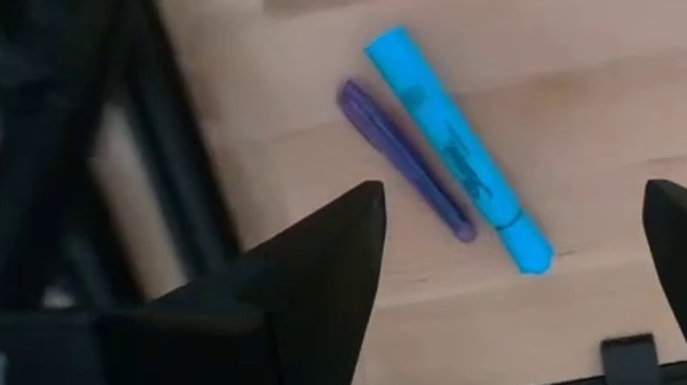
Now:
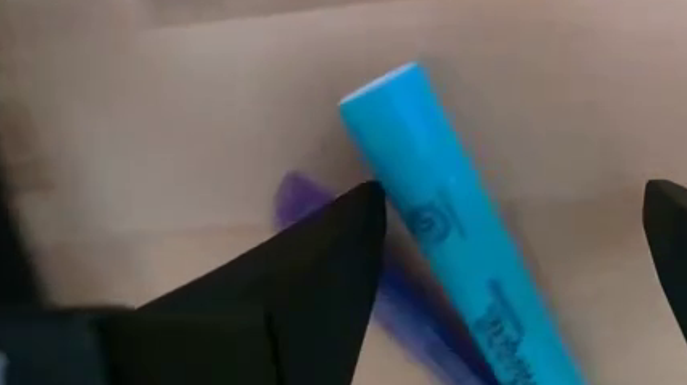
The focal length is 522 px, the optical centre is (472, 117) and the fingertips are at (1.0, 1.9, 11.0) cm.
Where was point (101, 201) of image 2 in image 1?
[246, 120]
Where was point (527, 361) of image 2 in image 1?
[471, 167]
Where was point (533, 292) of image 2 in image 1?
[472, 135]
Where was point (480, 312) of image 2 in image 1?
[444, 139]
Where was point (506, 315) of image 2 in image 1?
[458, 143]
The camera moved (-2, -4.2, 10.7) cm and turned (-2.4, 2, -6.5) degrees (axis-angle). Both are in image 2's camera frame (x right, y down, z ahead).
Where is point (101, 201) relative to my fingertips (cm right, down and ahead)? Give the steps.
Match in image 1: (246, 120)
Lens distortion: small
With the camera's turn undone = (246, 120) rotated by (2.4, -2, 6.5) degrees = (226, 71)
Disparity in y = 71 - 201 = -130 px
Pixels from centre = 71 - 117 = -46 px
Depth = (focal length * move down - pixels from centre * move ahead) / disparity = (522 * (-4.2) - (-46) * 10.7) / (-130) = (-2192.4 - (-492.2)) / (-130) = -1700.2 / (-130) = 13.1 cm
Right of the camera = (x - centre x) * depth / focal length = (101 - 472) * 13.1 / 522 = -9.3 cm
Down from the camera = (y - centre y) * depth / focal length = (201 - 117) * 13.1 / 522 = 2.1 cm
Offset = (right, down, depth) - fingertips = (-9.3, 2.1, 13.1) - (1.0, 1.9, 11.0) = (-10.3, 0.2, 2.1) cm
Between the fingers? no
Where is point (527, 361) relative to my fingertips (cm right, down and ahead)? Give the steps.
Match in image 1: (471, 167)
Lens distortion: small
With the camera's turn undone = (471, 167) rotated by (2.4, -2, 6.5) degrees = (448, 144)
Disparity in y = 144 - 361 = -217 px
Pixels from centre = 144 - 117 = 27 px
Depth = (focal length * move down - pixels from centre * move ahead) / disparity = (522 * (-4.2) - 27 * 10.7) / (-217) = (-2192.4 - 288.9) / (-217) = -2481.3 / (-217) = 11.4 cm
Right of the camera = (x - centre x) * depth / focal length = (527 - 472) * 11.4 / 522 = 1.2 cm
Down from the camera = (y - centre y) * depth / focal length = (361 - 117) * 11.4 / 522 = 5.3 cm
Offset = (right, down, depth) - fingertips = (1.2, 5.3, 11.4) - (1.0, 1.9, 11.0) = (0.2, 3.4, 0.4) cm
Between the fingers? no
